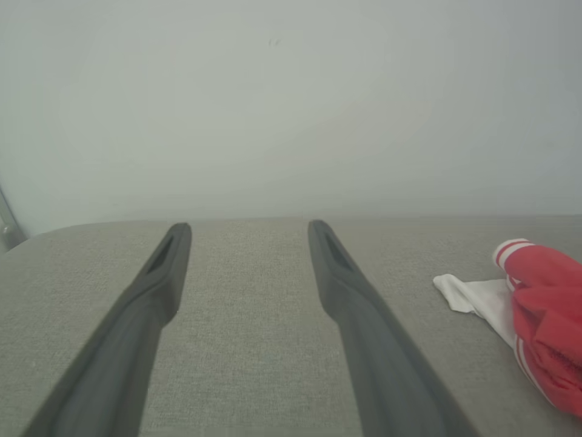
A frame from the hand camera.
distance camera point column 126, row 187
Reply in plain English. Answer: Its depth is about 62.6 cm.
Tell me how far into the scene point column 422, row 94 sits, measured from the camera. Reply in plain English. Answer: 56.2 cm, roughly.
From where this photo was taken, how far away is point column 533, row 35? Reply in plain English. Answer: 52.3 cm, roughly.
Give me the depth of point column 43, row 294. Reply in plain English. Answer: Roughly 29.6 cm.
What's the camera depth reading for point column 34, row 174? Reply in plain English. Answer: 60.2 cm or so.
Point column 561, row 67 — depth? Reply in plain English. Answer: Estimated at 55.1 cm.
